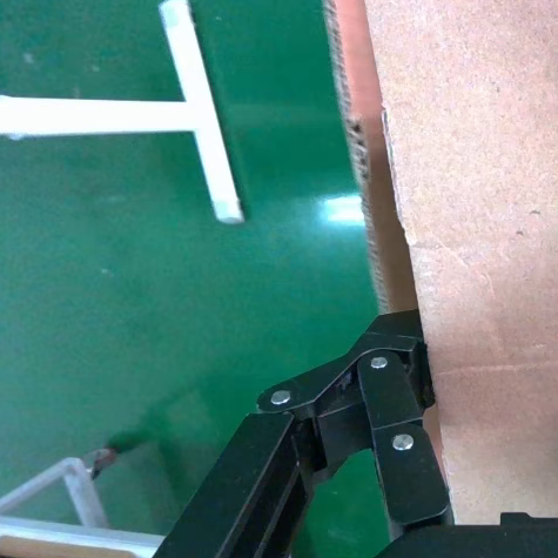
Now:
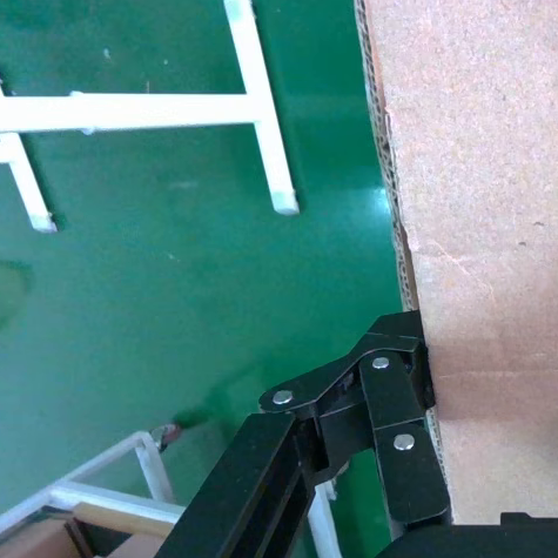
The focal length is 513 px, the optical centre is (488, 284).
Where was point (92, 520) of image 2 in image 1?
[18, 554]
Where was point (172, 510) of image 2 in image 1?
[109, 535]
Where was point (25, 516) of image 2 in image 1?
out of view
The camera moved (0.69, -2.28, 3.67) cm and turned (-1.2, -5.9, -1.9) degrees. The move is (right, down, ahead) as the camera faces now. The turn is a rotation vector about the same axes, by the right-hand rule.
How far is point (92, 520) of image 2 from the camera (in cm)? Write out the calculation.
Same point in image 1: (18, 554)
Lens distortion: too large to triangulate
Depth ≈ 146.2 cm
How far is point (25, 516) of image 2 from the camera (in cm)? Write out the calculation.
Same point in image 1: out of view, so can't triangulate
Depth ≈ 146.2 cm
